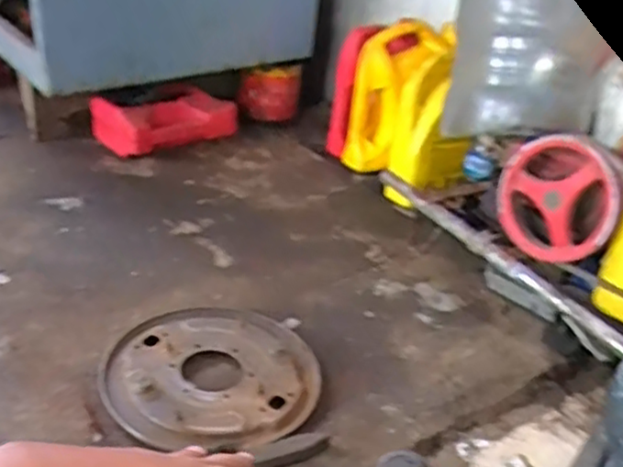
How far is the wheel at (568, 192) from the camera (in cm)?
103.2
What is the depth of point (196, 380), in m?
0.974
